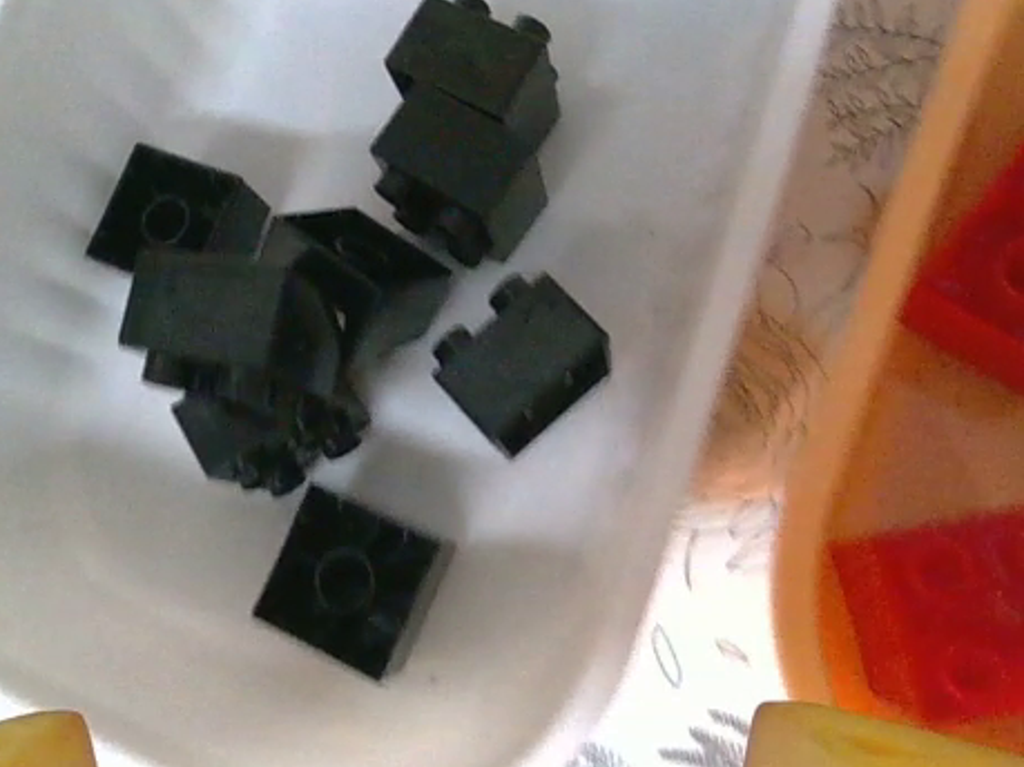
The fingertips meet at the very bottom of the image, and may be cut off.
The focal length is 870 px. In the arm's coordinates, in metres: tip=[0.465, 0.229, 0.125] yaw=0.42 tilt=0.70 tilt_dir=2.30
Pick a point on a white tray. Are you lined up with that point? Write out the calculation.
White tray: at (34, 545)
Going straight down, the gripper lands at: (535, 684)
Error right in the picture ~ -0.115 m
Error up in the picture ~ 0.033 m
Picture right, in the arm's axes = (cos(yaw), sin(yaw)) = (cos(0.42), sin(0.42)) = (0.913, 0.408)
Picture up, in the arm's axes = (-sin(yaw), cos(yaw)) = (-0.408, 0.913)
Move = error right * picture right + error up * picture up = -0.115 * (0.913, 0.408) + 0.033 * (-0.408, 0.913) = (-0.118, -0.017) m
New position = tip + move = (0.465, 0.229) + (-0.118, -0.017) = (0.347, 0.212) m
Length of the move = sqrt((-0.118)**2 + (-0.017)**2) = 0.119 m
Lined up (within 0.02 m)? 0.119 >= 0.02, so no
